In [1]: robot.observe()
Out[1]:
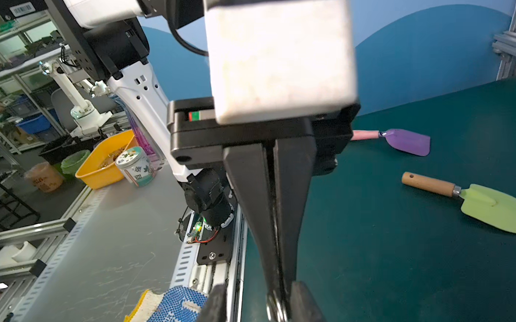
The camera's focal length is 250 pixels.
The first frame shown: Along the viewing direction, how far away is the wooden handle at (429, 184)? About 0.445 m.
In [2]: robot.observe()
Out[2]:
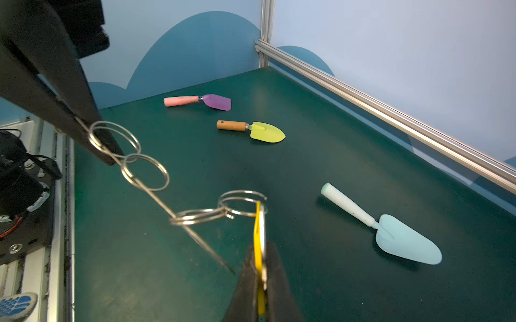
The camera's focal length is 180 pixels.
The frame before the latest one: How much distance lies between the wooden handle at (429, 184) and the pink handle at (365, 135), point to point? About 0.184 m.
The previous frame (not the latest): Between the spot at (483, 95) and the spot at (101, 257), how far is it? About 0.983 m.
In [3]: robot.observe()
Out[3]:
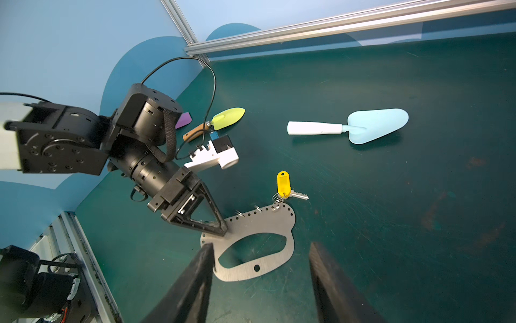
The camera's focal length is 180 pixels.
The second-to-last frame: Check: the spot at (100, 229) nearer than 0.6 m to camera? Yep.
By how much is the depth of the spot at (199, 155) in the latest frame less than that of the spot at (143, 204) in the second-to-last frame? 0.068 m.
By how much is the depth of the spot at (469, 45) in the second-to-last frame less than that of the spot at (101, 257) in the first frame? 0.220 m.
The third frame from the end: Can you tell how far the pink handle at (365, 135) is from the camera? About 0.594 m.
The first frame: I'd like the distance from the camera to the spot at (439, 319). About 0.321 m.
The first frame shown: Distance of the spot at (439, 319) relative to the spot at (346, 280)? About 0.116 m.
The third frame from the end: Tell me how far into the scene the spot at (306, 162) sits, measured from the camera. About 0.112 m.
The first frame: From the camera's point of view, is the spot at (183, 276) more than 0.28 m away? Yep.
